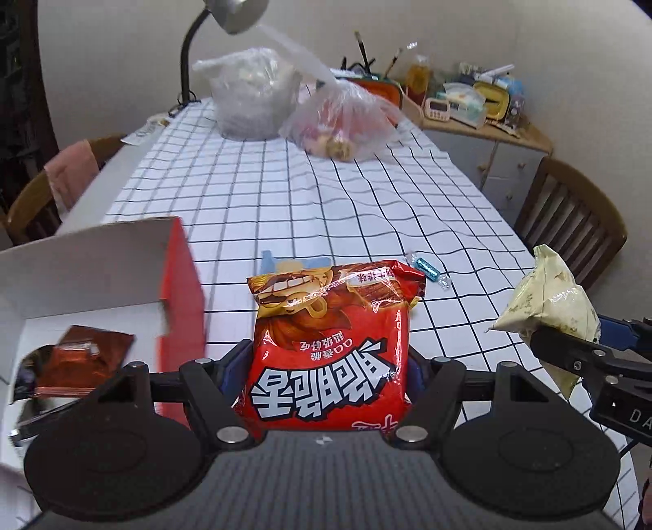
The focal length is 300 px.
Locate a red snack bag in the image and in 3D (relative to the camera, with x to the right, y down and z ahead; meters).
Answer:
[329, 347], at (0.003, 0.031, 0.122)

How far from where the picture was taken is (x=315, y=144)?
0.560 m

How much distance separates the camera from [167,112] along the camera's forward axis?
2.478 feet

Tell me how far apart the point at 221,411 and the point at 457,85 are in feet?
3.431

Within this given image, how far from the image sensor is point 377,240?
0.403m

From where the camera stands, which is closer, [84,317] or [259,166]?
[84,317]

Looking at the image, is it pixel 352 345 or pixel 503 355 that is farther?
pixel 503 355

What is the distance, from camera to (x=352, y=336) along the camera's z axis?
123 mm

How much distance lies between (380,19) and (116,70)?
0.905 metres

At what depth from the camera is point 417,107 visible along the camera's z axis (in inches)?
28.25

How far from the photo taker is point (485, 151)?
0.810 m

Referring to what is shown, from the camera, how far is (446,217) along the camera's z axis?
459 millimetres

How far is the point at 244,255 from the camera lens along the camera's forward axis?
0.369 m

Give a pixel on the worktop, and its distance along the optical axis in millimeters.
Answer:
(327, 195), 462 millimeters

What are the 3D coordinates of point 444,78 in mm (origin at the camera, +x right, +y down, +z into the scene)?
(436, -687, 867)

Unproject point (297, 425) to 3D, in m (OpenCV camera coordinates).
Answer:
(-0.009, 0.058, 0.105)

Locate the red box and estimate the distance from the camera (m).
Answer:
(179, 286), 0.218 m

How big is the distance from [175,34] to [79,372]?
1.000 meters

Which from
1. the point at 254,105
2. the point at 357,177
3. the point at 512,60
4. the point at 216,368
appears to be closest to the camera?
the point at 216,368

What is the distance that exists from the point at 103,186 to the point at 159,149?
0.510ft
